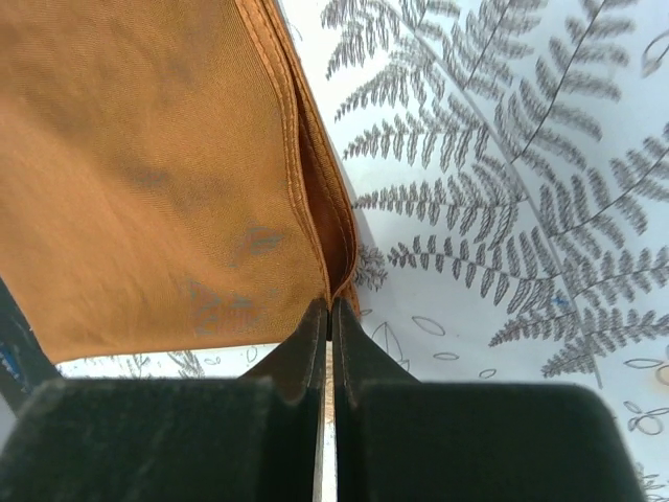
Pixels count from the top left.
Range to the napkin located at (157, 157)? 169 millimeters.
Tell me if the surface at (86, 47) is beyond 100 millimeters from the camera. Yep.
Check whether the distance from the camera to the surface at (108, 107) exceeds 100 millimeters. Yep.
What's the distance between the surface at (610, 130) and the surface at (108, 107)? 181 millimeters.
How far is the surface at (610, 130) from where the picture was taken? 103 millimeters.
